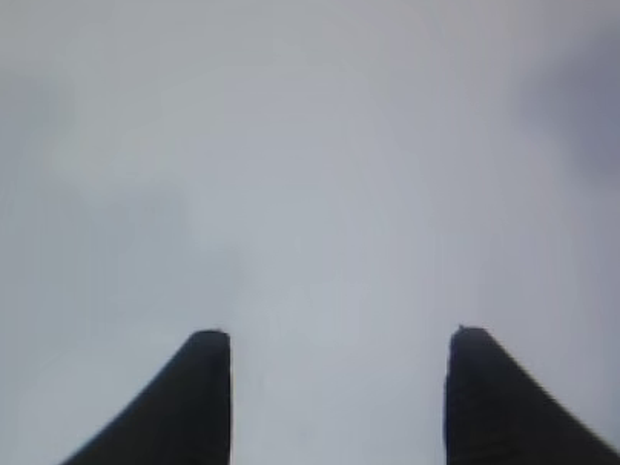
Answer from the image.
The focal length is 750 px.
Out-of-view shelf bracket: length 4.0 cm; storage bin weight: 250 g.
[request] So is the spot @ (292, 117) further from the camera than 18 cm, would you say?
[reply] Yep
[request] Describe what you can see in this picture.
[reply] Two dark gripper fingers reach up from the bottom edge in front of a blurry, pale grey-white surface, with a darker bluish patch at the upper right.
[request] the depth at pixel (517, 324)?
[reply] About 32.7 cm
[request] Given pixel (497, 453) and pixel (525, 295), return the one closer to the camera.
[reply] Pixel (497, 453)
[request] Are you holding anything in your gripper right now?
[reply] No, nothing can be seen between your gripper's two fingers.
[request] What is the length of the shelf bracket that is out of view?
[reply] 4.0 cm
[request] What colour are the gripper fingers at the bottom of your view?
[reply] They are dark, close to black.
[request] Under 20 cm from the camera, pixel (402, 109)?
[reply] Nope
